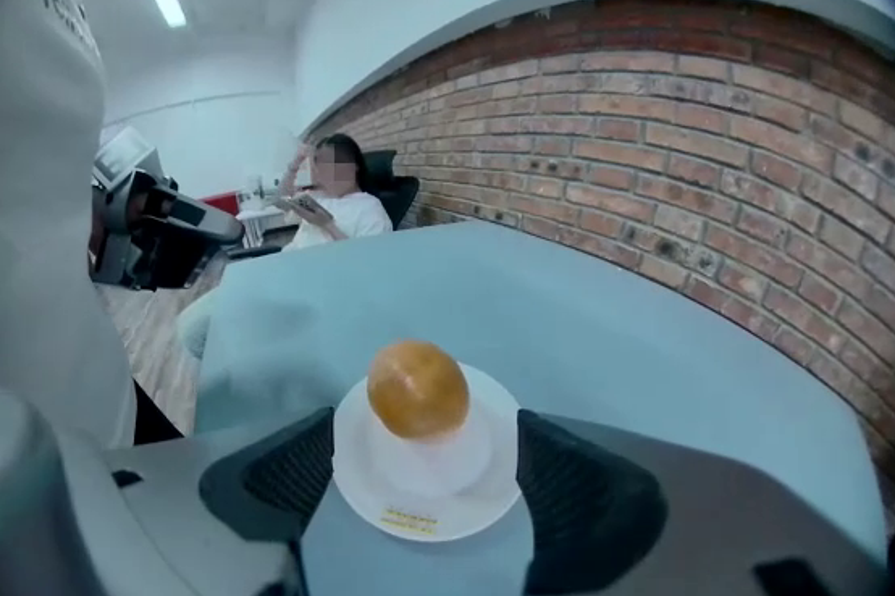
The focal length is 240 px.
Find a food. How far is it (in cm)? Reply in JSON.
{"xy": [417, 390], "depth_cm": 14.0}
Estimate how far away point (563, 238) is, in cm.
62.8
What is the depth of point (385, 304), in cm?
35.1
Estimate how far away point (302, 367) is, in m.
0.239
